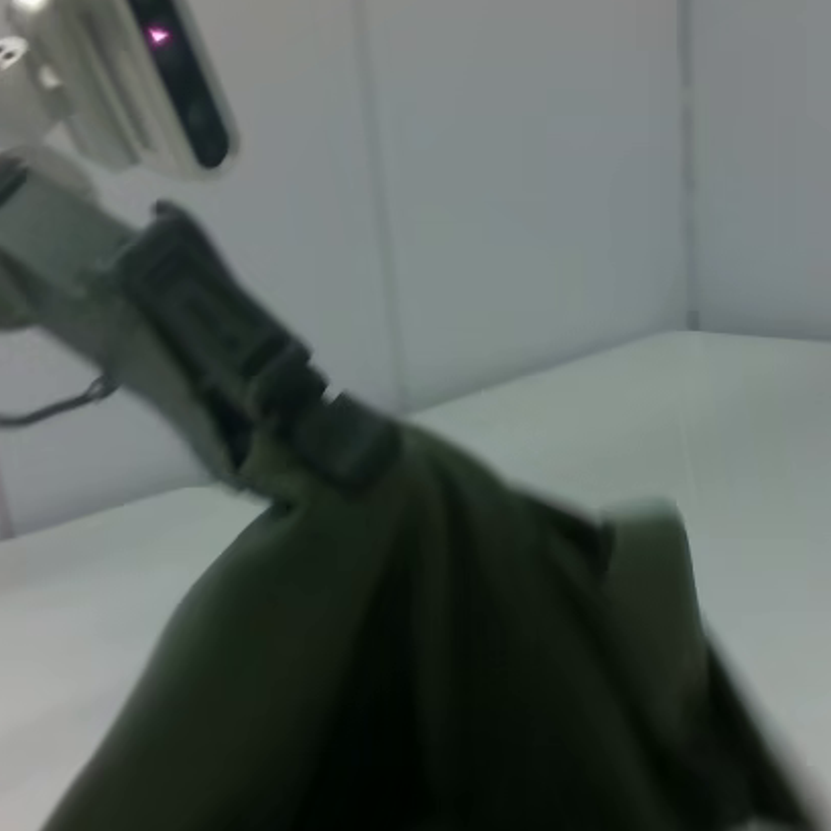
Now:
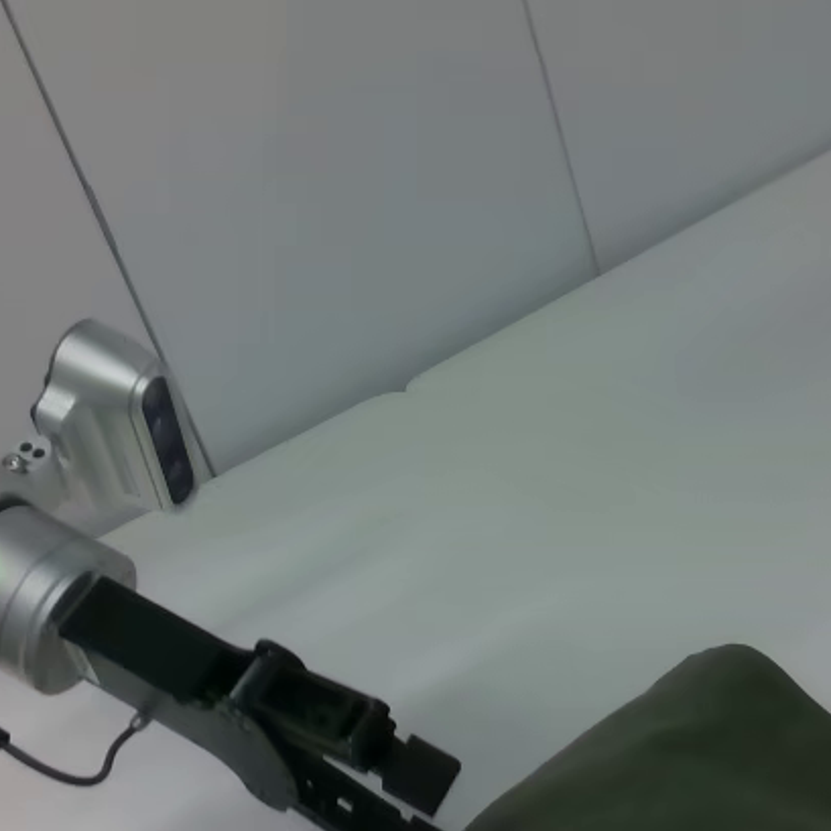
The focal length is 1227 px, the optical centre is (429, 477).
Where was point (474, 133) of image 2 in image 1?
[312, 267]
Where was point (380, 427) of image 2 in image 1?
[184, 514]
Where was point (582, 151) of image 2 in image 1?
[405, 303]
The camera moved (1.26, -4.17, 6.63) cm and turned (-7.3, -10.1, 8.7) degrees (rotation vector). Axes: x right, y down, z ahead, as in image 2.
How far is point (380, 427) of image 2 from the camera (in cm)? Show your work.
Match in image 1: (184, 514)
Lens distortion: small
With the camera's turn undone = (184, 514) rotated by (7.3, 10.1, -8.7) degrees = (399, 378)
Disparity in y = 378 - 427 = -49 px
Pixels from centre = 378 - 477 = -99 px
Depth = (focal length · move down - pixels from centre · move ahead) / disparity = (1227 · (-4.17) - (-99) · 6.63) / (-49) = (-5116.59 - (-656.37)) / (-49) = -4460.22 / (-49) = 91.0 cm
